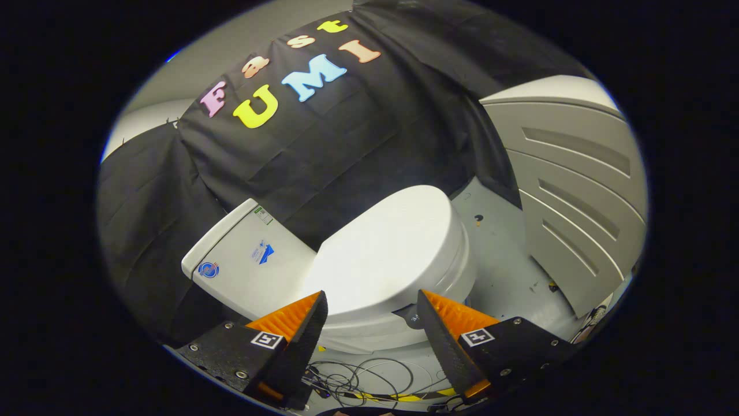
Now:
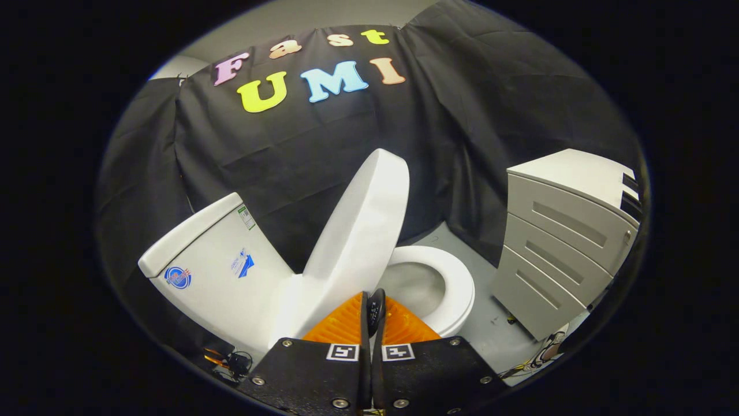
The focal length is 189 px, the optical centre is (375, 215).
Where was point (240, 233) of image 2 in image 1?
[258, 228]
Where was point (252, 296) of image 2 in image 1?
[272, 276]
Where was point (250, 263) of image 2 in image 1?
[270, 251]
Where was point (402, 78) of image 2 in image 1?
[376, 53]
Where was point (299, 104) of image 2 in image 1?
[292, 107]
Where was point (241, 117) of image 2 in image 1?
[248, 134]
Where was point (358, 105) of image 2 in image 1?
[345, 90]
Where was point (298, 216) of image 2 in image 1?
[330, 203]
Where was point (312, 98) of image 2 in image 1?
[301, 98]
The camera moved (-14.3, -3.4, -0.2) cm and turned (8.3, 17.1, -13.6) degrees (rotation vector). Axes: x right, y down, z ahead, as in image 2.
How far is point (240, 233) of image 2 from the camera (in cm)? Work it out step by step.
In image 1: (258, 228)
Lens distortion: too large to triangulate
Depth ≈ 31.0 cm
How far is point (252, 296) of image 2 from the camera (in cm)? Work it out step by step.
In image 1: (272, 276)
Lens distortion: too large to triangulate
Depth ≈ 25.9 cm
